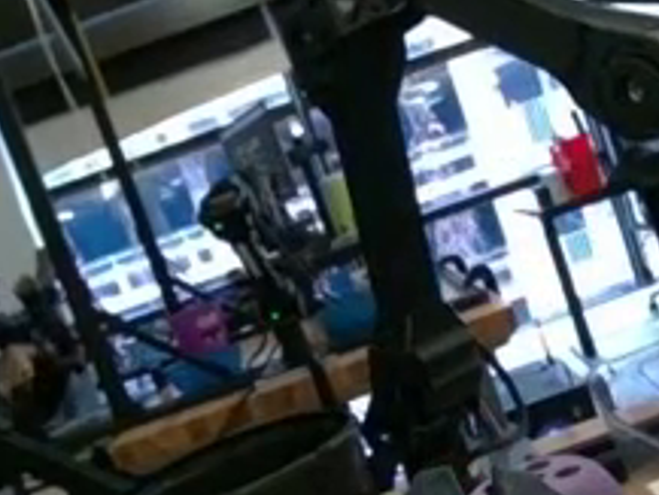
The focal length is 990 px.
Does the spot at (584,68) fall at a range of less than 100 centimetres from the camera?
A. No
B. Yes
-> B
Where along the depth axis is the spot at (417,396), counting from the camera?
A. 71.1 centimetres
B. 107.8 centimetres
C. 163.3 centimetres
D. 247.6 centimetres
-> A
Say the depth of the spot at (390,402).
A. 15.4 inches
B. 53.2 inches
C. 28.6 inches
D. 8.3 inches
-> C
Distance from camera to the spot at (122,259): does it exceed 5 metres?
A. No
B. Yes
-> A
